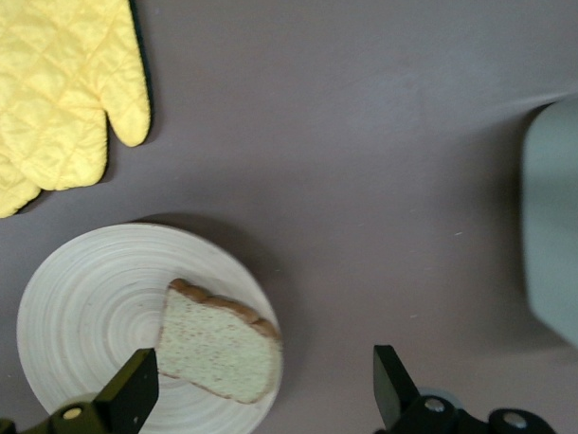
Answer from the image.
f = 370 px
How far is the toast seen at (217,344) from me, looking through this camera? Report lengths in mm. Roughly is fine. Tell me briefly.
Roughly 401 mm.
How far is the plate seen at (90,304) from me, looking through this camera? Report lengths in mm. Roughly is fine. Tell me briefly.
Roughly 423 mm.
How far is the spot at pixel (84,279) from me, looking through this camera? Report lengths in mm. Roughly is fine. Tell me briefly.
Roughly 410 mm.
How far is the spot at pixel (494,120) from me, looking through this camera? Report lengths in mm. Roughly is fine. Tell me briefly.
Roughly 387 mm.
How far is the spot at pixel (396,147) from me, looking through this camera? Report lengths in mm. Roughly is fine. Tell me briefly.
Roughly 397 mm.
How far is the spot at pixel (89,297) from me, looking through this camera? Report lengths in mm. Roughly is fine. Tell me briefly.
Roughly 420 mm.
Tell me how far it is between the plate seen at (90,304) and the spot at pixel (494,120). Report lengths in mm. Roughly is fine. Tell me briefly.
494 mm or so.
